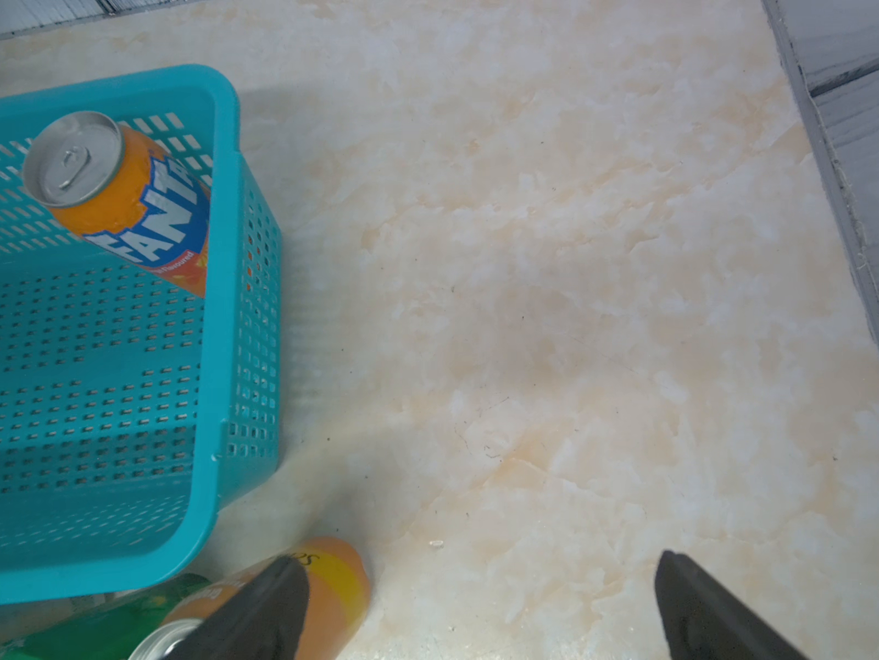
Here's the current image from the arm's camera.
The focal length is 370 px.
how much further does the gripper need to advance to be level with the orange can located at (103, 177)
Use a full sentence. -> The orange can located at (103, 177) lies ahead of the gripper tips, along the gripper axis, by 5.5 in.
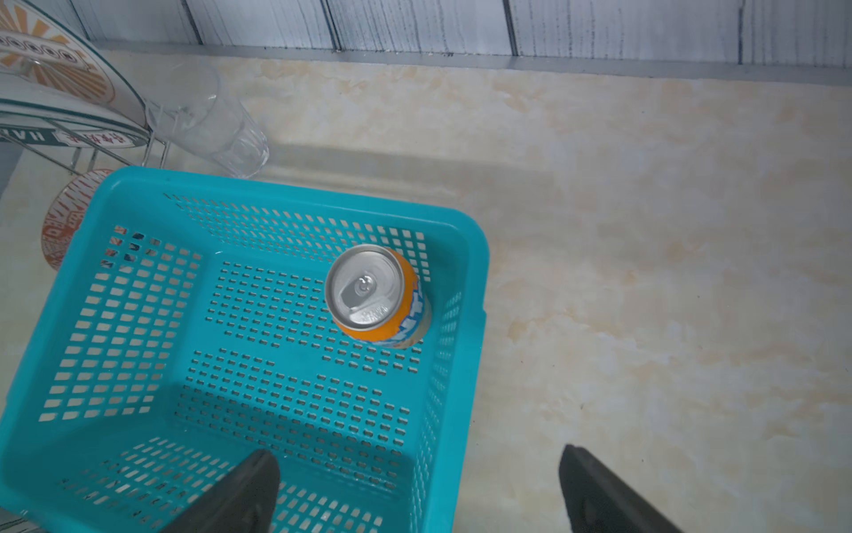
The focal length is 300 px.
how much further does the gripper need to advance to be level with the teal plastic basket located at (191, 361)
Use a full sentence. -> The teal plastic basket located at (191, 361) lies ahead of the gripper tips, along the gripper axis, by 7.7 in.
